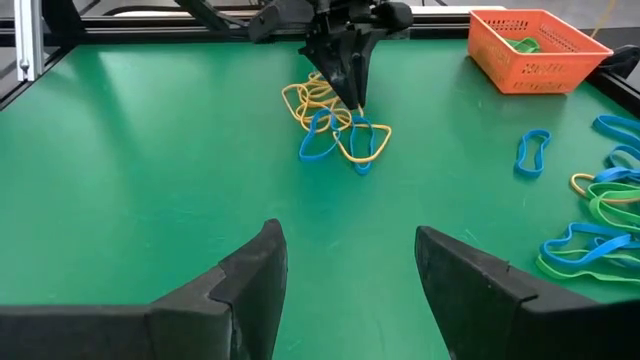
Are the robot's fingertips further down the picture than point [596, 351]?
No.
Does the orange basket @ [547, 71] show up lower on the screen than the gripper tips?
No.
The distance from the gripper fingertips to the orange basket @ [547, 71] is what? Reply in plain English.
The gap is 38.8 cm.
